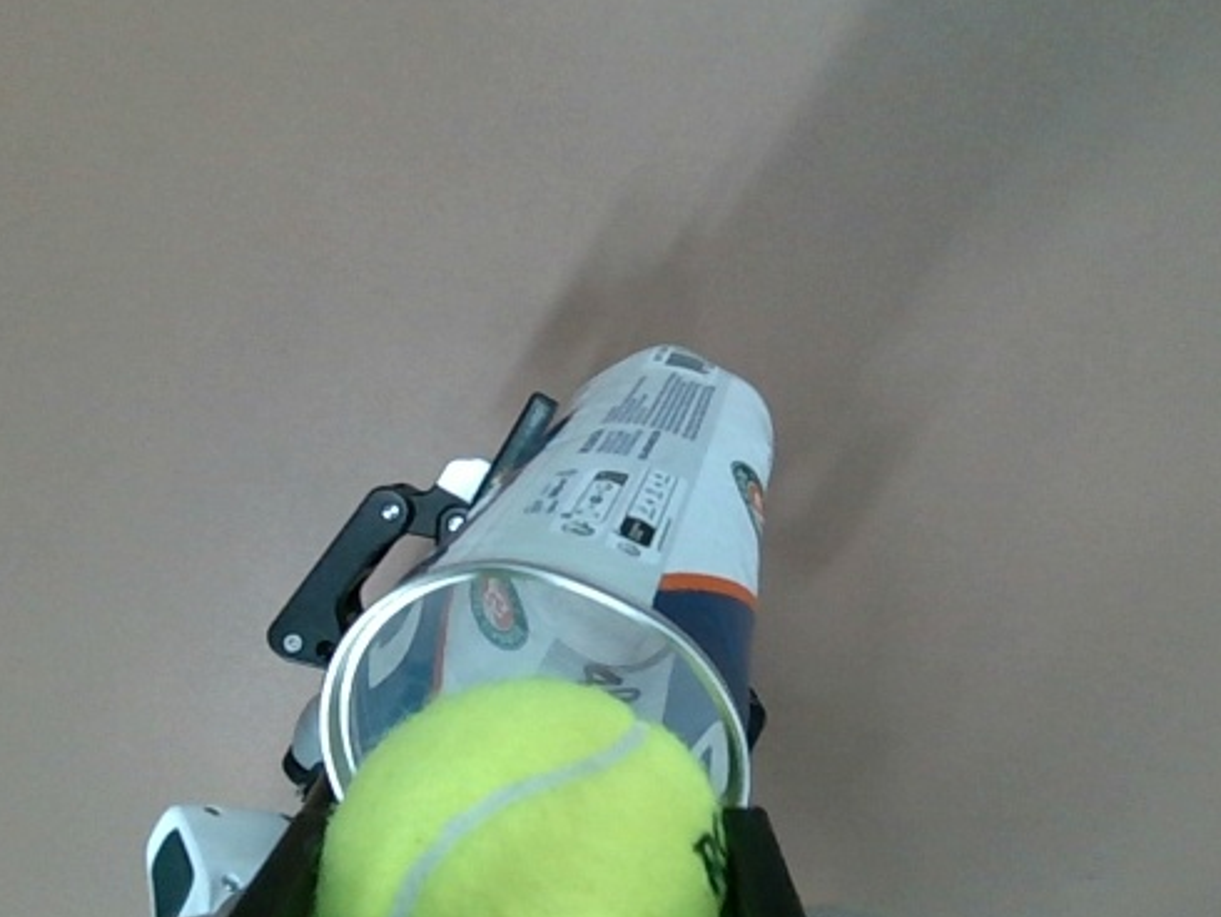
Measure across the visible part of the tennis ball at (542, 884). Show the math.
True span ≈ 5.6 cm
Edge pixels: (320, 884), (723, 884)
Apparent span = 723 - 320 = 403 px
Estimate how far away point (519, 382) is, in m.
0.384
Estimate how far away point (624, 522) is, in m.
0.187
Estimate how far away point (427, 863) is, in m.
0.124
